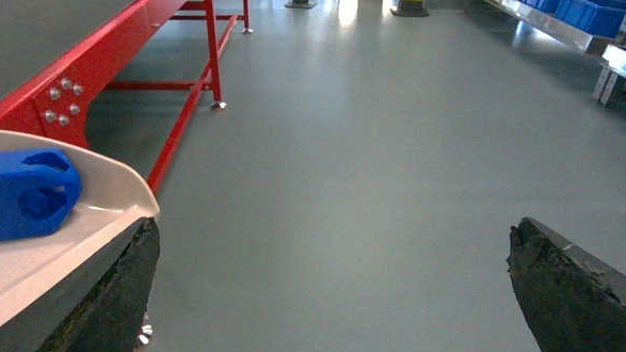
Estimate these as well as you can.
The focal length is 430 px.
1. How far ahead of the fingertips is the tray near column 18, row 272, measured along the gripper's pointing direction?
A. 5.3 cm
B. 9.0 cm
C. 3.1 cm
B
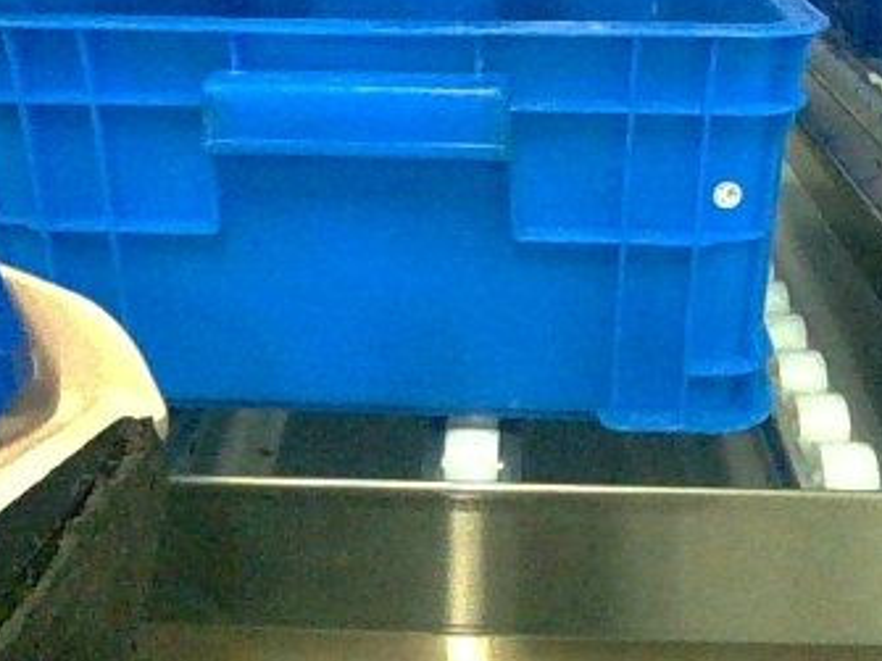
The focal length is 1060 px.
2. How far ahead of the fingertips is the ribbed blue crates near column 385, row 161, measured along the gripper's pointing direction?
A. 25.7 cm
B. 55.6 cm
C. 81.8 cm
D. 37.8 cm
A
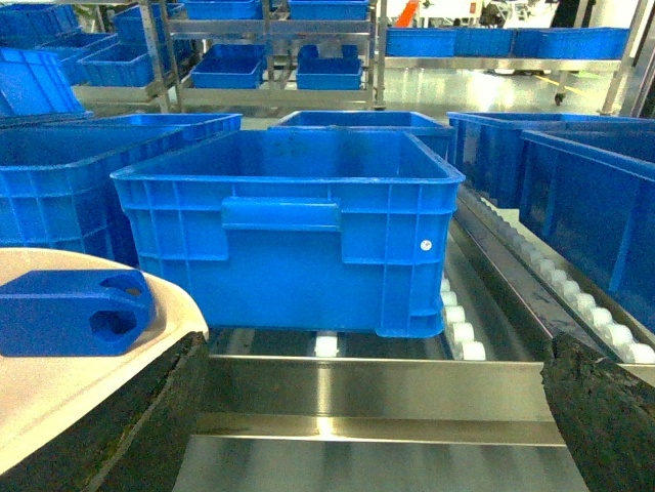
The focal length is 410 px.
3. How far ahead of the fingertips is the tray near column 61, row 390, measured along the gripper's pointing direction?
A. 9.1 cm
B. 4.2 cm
A
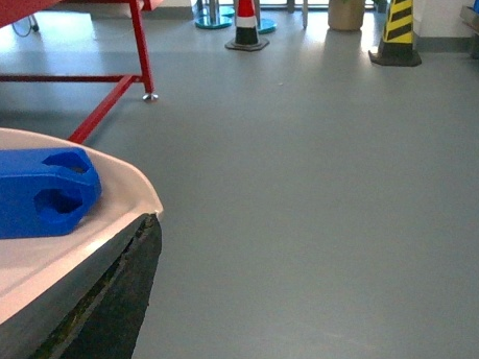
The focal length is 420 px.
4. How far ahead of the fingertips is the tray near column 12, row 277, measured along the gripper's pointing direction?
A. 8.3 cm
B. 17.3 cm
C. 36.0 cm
A
